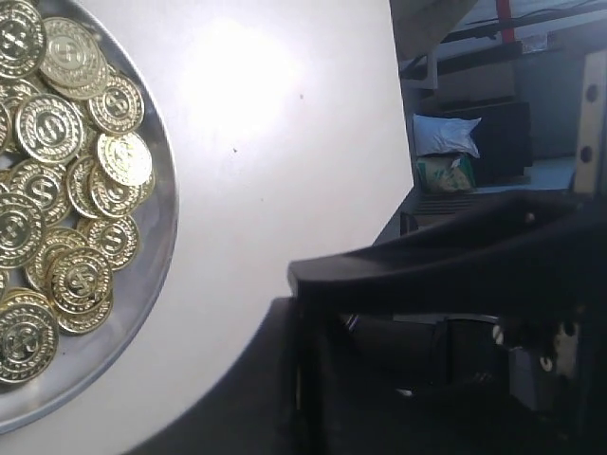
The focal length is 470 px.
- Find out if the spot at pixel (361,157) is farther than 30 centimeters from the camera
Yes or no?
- Yes
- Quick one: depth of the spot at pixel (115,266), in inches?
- Roughly 9.9 inches.
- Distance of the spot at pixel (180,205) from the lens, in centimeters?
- Its depth is about 30.5 centimeters.
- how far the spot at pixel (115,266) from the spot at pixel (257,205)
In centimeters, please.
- About 15.0 centimeters apart.
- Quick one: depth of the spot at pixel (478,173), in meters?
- About 2.859 meters.
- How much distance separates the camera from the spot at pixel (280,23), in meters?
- Depth: 0.434 meters.
